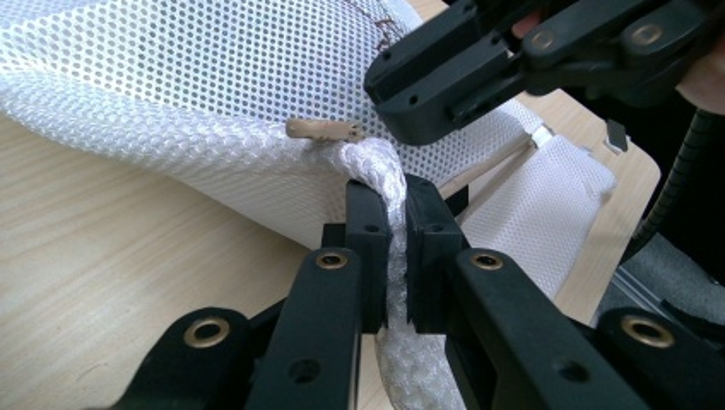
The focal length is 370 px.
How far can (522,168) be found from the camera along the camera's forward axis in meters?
0.310

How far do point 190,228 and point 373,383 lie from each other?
0.133m

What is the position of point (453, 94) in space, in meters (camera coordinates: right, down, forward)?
(0.027, -0.032, 0.108)

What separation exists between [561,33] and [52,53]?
0.187m

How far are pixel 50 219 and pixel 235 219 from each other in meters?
0.092

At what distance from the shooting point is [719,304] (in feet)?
3.621

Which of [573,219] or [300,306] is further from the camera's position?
[573,219]

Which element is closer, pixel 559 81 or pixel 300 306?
pixel 300 306

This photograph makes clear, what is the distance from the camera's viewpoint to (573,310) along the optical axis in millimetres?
256

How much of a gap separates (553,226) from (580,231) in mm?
24

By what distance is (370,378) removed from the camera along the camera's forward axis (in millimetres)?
193

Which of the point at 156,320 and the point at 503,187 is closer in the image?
the point at 156,320

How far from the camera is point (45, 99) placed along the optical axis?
14.2cm

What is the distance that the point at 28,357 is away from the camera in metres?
0.159

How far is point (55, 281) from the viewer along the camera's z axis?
178mm

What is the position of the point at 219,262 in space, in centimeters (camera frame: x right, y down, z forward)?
(-7.9, 3.2, 20.6)

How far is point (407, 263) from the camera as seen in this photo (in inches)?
3.51

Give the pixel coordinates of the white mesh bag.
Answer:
[197, 94]
